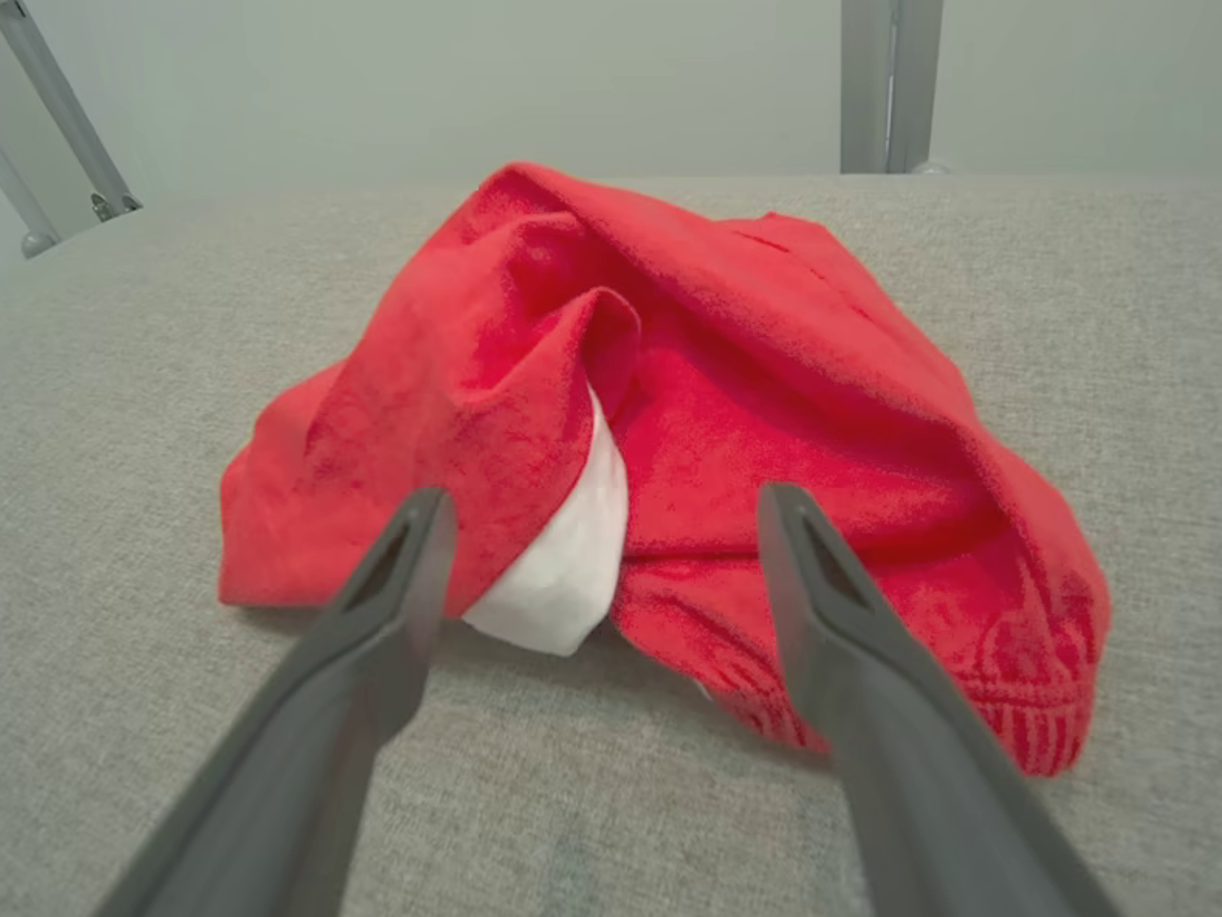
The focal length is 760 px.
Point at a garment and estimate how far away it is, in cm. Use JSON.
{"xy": [629, 360], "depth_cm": 16.4}
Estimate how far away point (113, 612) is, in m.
0.22
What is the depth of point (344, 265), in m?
0.37
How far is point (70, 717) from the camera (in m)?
0.20
